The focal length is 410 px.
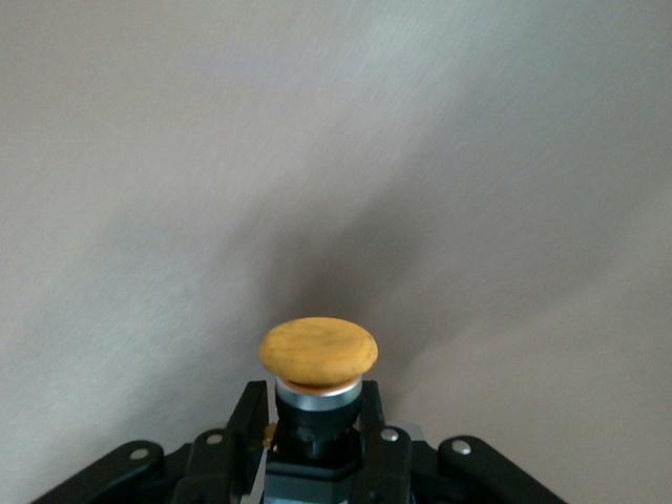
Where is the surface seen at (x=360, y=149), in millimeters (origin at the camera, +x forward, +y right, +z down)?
(159, 9, -41)

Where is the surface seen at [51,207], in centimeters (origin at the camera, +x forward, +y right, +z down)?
(16.3, -11.6, -1.9)

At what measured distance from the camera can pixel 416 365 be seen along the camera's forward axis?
0.18 m

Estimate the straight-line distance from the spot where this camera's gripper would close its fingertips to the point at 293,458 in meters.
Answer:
0.03

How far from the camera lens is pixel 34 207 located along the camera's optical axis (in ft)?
0.53

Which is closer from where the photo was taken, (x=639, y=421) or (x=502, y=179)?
(x=502, y=179)

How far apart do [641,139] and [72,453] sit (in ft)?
0.92

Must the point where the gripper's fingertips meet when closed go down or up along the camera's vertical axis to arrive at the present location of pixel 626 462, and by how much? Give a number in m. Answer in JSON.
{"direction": "down", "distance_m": 0.039}

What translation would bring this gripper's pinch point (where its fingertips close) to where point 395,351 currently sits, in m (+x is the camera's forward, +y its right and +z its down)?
(0.014, 0.036, -0.017)

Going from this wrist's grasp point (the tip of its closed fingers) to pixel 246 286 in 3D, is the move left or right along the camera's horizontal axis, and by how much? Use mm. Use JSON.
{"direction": "left", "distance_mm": 28}

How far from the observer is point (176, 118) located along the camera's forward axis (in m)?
0.16

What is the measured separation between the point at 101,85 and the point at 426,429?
19.8cm

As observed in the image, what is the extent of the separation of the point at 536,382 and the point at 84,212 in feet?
0.68

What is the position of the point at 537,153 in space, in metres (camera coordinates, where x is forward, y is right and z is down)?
(0.159, 0.078, -0.039)

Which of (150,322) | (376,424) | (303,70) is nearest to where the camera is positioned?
(376,424)

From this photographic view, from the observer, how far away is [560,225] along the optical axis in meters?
0.17

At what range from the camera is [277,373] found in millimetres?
125

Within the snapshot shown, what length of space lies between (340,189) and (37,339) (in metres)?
0.15

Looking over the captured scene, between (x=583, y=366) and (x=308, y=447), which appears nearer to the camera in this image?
(x=308, y=447)

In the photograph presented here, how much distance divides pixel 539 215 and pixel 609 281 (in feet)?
0.14

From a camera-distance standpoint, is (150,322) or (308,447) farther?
(150,322)

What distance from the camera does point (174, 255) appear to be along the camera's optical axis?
0.549 feet

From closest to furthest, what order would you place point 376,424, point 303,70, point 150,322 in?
1. point 376,424
2. point 303,70
3. point 150,322

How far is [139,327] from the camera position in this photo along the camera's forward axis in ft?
0.57

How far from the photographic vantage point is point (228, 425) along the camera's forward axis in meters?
0.13

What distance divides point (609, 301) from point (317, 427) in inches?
5.34

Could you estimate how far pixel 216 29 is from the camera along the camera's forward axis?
14.9cm
